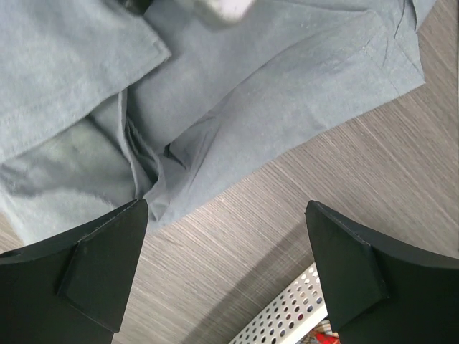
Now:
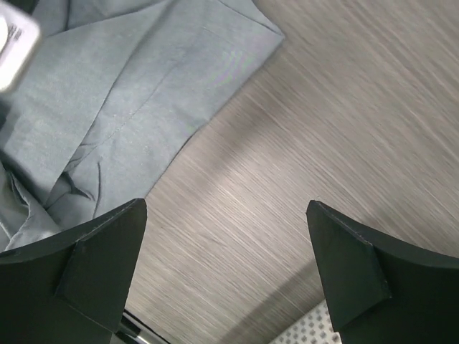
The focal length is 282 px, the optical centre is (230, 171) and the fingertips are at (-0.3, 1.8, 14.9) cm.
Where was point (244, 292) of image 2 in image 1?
[203, 292]
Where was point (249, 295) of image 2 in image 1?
[207, 295]
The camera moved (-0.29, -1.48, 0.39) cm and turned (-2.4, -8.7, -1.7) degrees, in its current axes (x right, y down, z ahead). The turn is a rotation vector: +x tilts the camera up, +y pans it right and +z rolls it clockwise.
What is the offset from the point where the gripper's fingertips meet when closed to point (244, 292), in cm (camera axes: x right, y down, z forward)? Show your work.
Same point in image 1: (203, 292)
Lens distortion: small
With the camera's turn undone = (203, 292) rotated by (2.4, 8.7, 1.7) degrees = (243, 278)
Disparity in y = 278 − 292 = -14 px
Pixels from centre = 278 − 171 = 107 px
Depth = (focal length × move down − pixels from centre × move ahead) ÷ disparity = (282 × (-1.48) − 107 × 0.39) ÷ (-14) = (-417.36 − 41.73) ÷ (-14) = -459.09 ÷ (-14) = 32.8 cm
Right of the camera = (x − centre x) × depth ÷ focal length = (244 − 230) × 32.8 ÷ 282 = 1.6 cm
Down from the camera = (y − centre y) × depth ÷ focal length = (292 − 171) × 32.8 ÷ 282 = 14.1 cm
Offset = (right, down, depth) − fingertips = (1.6, 14.1, 32.8) − (-0.3, 1.8, 14.9) = (1.9, 12.3, 17.9) cm
Would the fingertips close on that exact spot? no
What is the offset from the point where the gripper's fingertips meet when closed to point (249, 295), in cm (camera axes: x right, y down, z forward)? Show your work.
Same point in image 1: (207, 295)
Lens distortion: small
With the camera's turn undone = (207, 295) rotated by (2.4, 8.7, 1.7) degrees = (246, 281)
Disparity in y = 281 − 295 = -14 px
Pixels from centre = 281 − 171 = 110 px
Depth = (focal length × move down − pixels from centre × move ahead) ÷ disparity = (282 × (-1.48) − 110 × 0.39) ÷ (-14) = (-417.36 − 42.9) ÷ (-14) = -460.26 ÷ (-14) = 32.9 cm
Right of the camera = (x − centre x) × depth ÷ focal length = (249 − 230) × 32.9 ÷ 282 = 2.2 cm
Down from the camera = (y − centre y) × depth ÷ focal length = (295 − 171) × 32.9 ÷ 282 = 14.5 cm
Offset = (right, down, depth) − fingertips = (2.2, 14.5, 32.9) − (-0.3, 1.8, 14.9) = (2.5, 12.7, 18.0) cm
Would the fingertips close on that exact spot? no
